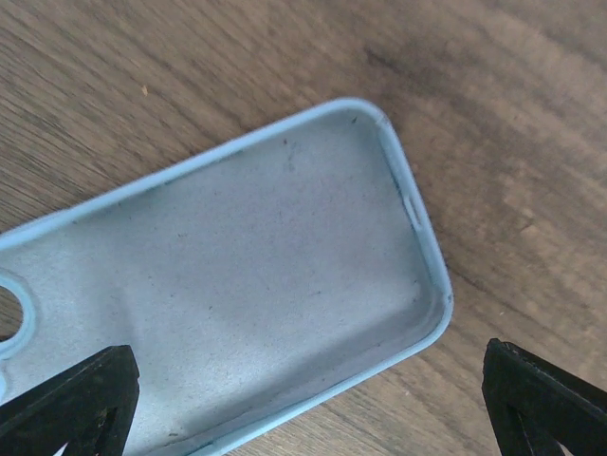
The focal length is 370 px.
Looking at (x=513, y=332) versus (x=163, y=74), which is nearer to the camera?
(x=163, y=74)

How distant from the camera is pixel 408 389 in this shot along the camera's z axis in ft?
0.403

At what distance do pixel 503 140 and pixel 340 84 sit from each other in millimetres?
57

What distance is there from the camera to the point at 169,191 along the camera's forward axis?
105 millimetres

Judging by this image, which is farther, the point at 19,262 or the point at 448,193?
the point at 448,193

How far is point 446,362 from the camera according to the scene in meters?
0.124

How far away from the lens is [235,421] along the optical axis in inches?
4.50

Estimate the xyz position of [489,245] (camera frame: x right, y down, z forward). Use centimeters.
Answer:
(6.1, 0.5, 12.3)

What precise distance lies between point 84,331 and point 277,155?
0.074 metres

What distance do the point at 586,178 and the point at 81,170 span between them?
16.1cm

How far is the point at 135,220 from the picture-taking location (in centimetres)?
10.5

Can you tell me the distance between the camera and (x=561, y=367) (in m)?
0.132

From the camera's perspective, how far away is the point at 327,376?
118 millimetres

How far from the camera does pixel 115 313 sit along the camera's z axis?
10.6 cm

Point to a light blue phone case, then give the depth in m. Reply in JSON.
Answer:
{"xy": [237, 276], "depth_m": 0.111}

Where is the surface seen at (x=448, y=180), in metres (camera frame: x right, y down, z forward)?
(0.045, -0.016, 0.119)

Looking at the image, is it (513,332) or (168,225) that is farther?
(513,332)

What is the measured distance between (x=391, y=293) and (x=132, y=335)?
0.259 ft
